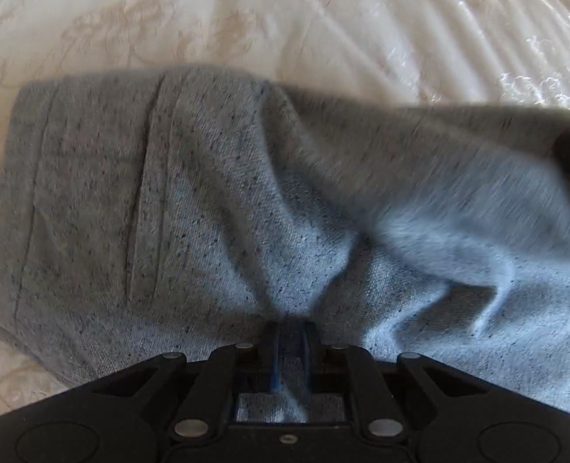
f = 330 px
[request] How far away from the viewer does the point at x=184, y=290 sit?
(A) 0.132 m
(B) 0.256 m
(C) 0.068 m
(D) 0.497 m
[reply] (A) 0.132 m
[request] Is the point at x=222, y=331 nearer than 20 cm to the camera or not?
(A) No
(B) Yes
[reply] (B) Yes
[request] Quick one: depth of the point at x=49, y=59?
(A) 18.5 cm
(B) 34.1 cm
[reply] (A) 18.5 cm
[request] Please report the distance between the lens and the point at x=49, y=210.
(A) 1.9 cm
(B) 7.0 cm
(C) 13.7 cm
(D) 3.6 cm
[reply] (C) 13.7 cm
